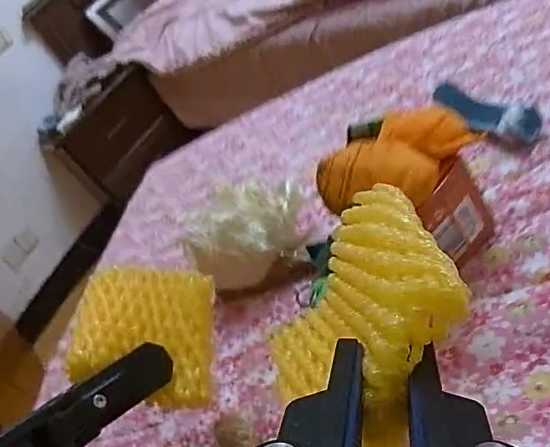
What depth does the camera see the point at (x=532, y=239) at? [cm] No need to be exact.
=> approximately 20 cm
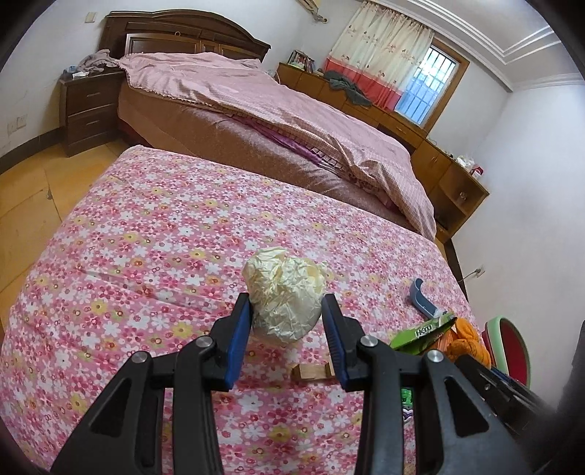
What depth does the camera see the point at (x=342, y=392) at? [cm] No need to be exact.
=> approximately 13 cm
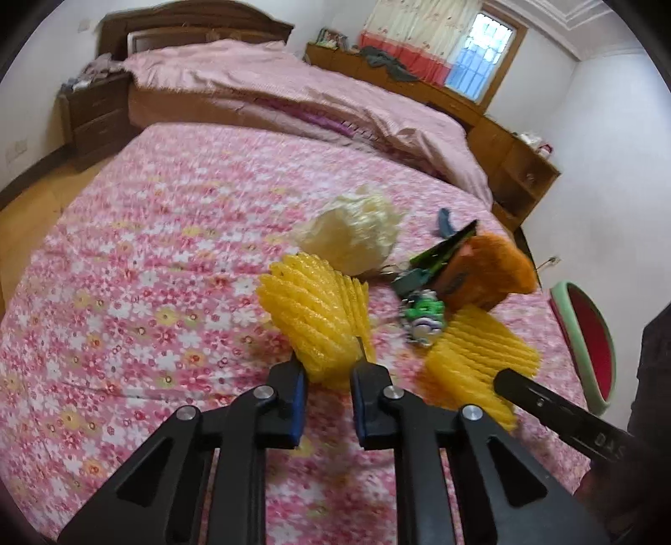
What depth does the camera see the point at (x=526, y=390) at? [cm] No need to be exact.
=> approximately 11 cm
